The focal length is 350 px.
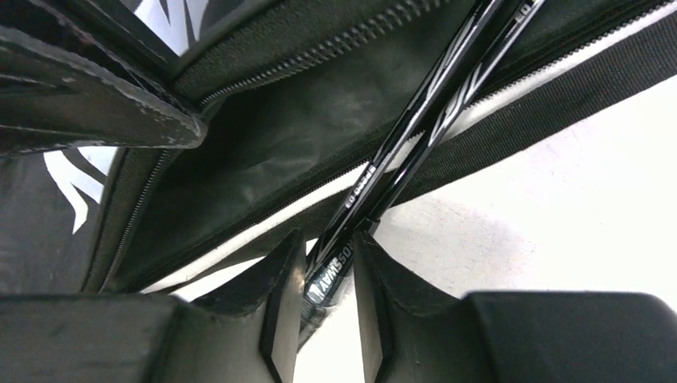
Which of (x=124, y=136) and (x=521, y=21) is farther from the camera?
(x=521, y=21)

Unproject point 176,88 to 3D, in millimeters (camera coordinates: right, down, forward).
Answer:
(-41, -27, 89)

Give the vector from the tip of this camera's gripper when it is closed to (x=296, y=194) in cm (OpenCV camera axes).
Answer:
(-1.7, -1.6, 2.7)

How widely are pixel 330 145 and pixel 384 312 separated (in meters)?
0.106

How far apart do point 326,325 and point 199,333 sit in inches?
6.62

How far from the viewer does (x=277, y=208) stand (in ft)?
0.603

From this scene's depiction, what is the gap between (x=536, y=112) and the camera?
0.417 feet

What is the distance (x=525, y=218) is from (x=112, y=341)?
0.146m

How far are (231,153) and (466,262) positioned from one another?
12.7 cm

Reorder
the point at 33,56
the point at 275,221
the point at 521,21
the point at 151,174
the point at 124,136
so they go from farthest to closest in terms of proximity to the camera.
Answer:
1. the point at 275,221
2. the point at 151,174
3. the point at 521,21
4. the point at 124,136
5. the point at 33,56

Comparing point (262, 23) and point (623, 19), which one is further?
point (623, 19)

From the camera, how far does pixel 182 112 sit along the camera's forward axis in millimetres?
93

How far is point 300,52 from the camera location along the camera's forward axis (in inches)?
3.32

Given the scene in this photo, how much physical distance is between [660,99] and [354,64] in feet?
0.349

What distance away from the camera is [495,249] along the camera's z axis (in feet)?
0.485

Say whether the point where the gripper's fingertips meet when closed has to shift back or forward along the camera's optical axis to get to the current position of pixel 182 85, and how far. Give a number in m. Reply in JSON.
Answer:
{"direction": "back", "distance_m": 0.060}

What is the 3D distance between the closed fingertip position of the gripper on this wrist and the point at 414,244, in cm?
4.2

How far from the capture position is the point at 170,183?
0.659 feet

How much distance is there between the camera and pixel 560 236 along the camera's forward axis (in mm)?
136

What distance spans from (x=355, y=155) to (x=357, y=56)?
4.2 centimetres

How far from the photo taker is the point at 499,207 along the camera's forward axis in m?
0.142

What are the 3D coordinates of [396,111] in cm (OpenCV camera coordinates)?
(2.5, -3.3, 14.5)

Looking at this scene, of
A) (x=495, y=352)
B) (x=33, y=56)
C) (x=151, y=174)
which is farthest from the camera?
(x=151, y=174)

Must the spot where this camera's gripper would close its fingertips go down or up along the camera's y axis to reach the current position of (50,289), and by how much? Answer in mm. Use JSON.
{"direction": "down", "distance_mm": 66}

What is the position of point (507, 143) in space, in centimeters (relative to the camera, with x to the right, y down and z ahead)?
(6.7, -1.9, 13.4)

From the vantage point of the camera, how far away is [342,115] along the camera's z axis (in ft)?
0.510
